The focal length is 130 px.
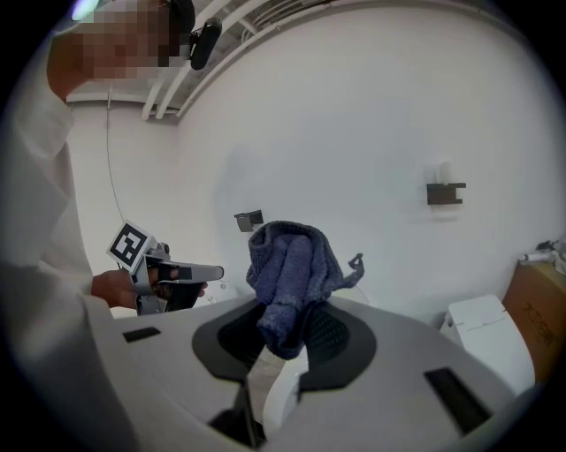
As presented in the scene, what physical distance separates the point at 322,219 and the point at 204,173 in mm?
1177

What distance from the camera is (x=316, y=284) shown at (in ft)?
0.270

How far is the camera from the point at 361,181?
59.0 cm

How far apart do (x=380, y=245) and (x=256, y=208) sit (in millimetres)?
816

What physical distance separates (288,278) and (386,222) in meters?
0.708

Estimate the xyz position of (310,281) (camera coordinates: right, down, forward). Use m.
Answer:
(0.017, 0.037, 0.085)

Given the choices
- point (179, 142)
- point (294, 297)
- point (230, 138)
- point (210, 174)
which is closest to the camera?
point (294, 297)

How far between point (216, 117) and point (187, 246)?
1.494 meters

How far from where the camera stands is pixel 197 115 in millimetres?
1034

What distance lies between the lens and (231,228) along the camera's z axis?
1116 mm

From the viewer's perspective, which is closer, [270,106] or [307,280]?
[307,280]

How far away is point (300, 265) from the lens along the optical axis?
0.088 meters

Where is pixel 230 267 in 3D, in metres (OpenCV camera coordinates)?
(-0.563, 0.425, 1.275)

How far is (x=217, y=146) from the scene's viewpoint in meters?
0.978

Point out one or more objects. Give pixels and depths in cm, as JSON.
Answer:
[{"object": "cloth", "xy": [292, 269], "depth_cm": 8.5}]

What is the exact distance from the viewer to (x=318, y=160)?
0.661 m

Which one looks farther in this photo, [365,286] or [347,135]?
[365,286]

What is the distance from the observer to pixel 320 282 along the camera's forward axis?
8.4cm
